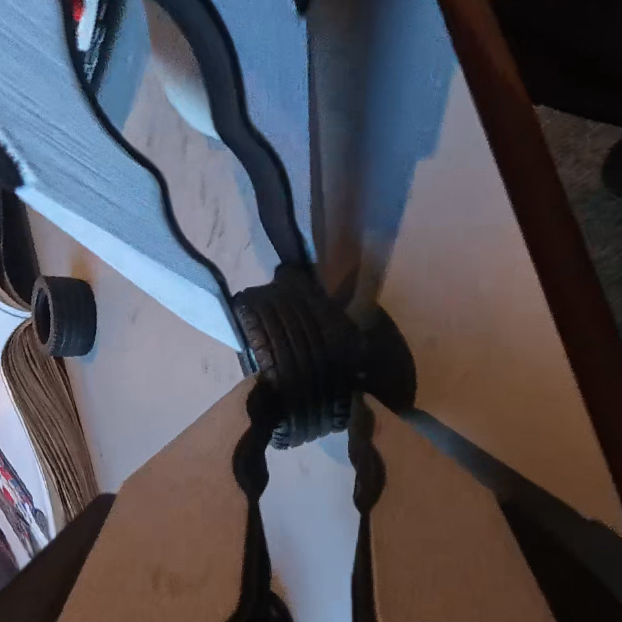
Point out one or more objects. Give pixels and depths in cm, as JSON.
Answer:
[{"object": "black ribbed tyre", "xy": [301, 355], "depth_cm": 12.7}, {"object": "open instruction booklet", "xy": [38, 390], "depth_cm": 33.0}, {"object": "black wheel hub", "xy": [392, 359], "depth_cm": 14.6}]

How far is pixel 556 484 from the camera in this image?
10.9 cm

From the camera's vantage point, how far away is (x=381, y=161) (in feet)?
0.505

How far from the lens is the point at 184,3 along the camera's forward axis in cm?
12.5

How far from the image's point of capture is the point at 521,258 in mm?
121

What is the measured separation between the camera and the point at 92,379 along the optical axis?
31.5 cm

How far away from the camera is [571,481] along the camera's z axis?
107 millimetres

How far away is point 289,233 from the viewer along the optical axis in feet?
0.460

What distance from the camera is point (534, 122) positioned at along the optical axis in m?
0.140
